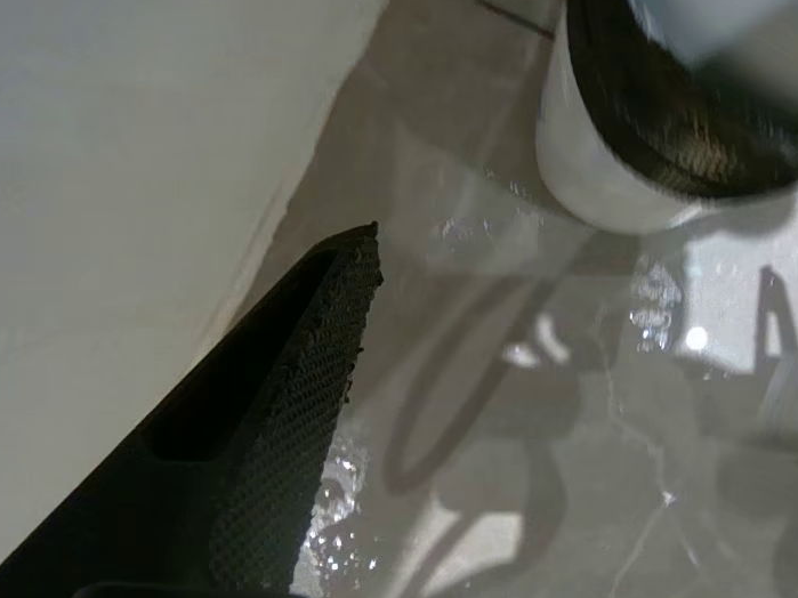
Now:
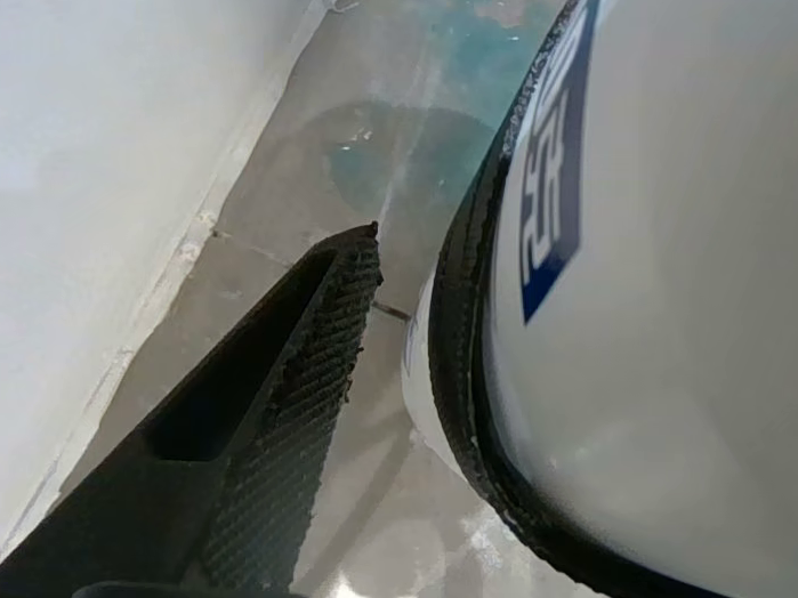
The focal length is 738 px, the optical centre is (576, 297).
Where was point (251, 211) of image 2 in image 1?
out of view
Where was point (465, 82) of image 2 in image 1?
out of view
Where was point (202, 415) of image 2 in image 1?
on the gripper
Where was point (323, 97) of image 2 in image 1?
out of view
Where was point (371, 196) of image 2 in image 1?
out of view
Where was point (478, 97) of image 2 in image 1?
out of view
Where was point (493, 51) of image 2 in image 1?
out of view
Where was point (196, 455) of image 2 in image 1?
on the gripper
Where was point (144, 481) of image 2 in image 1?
on the gripper
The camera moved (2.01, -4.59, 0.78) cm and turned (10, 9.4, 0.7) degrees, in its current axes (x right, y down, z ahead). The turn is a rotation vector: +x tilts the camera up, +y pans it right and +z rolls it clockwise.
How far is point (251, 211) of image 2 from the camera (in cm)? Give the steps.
Same point in image 1: out of view, so can't triangulate
Depth by eye ≈ 24.6 cm
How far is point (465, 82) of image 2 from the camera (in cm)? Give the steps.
Same point in image 1: out of view, so can't triangulate
Depth by eye ≈ 26.7 cm
